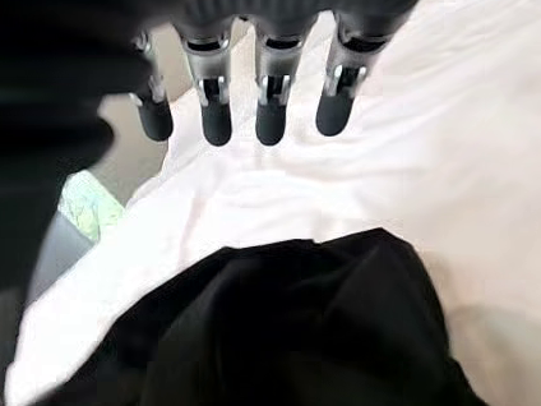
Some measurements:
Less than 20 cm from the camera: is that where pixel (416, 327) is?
yes
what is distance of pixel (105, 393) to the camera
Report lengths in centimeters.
about 11.8 cm
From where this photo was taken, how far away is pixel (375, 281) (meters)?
about 0.149 m
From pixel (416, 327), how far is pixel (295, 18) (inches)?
about 4.1 in
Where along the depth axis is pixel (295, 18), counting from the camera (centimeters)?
about 10.5 cm
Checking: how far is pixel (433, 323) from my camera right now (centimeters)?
about 14.8 cm
